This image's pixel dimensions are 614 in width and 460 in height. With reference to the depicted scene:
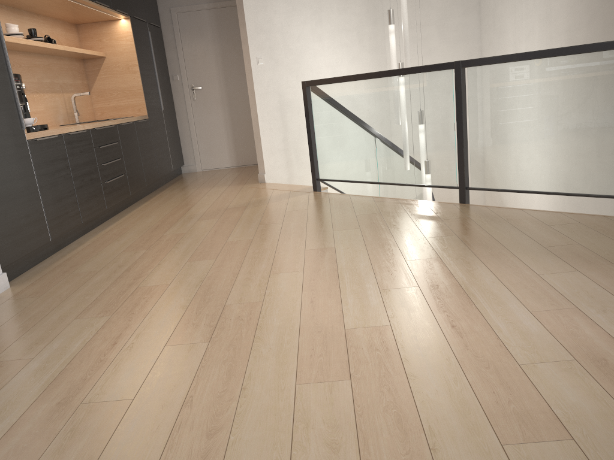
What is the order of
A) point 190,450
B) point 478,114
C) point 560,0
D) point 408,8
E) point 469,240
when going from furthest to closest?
point 408,8 > point 560,0 > point 478,114 > point 469,240 > point 190,450

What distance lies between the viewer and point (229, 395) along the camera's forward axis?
171 centimetres

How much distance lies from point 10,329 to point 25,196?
1.22m

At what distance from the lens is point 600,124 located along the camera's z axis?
312 centimetres

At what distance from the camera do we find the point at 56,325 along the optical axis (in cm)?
246

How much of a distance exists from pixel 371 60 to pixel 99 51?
3228mm

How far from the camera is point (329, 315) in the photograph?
2.23 m

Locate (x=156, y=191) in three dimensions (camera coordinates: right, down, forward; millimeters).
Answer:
(-1697, -430, 6008)

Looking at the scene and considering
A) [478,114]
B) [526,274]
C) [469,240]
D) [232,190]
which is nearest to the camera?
[526,274]

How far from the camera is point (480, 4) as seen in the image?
265 inches

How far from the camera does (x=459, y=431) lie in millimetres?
1418

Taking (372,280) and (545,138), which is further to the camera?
(545,138)

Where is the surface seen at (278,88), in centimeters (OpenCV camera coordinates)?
(-31, -153, 575)

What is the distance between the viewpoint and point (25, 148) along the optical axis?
345 centimetres

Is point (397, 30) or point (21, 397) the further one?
point (397, 30)

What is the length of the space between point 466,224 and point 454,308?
1.28 metres

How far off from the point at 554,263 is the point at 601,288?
1.14ft

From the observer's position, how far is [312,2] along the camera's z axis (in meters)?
5.96

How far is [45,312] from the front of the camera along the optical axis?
8.64 ft

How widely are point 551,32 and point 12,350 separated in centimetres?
491

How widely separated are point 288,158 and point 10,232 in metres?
3.28

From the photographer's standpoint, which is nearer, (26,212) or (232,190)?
(26,212)

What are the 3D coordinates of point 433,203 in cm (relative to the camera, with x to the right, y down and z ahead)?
(95, -20, 399)
